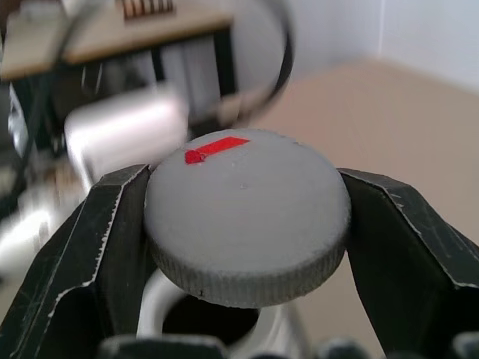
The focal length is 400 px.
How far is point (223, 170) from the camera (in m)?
0.099
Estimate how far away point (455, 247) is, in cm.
6.4
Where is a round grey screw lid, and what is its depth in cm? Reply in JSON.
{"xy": [246, 215], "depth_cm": 8.6}
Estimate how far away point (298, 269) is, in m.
0.075
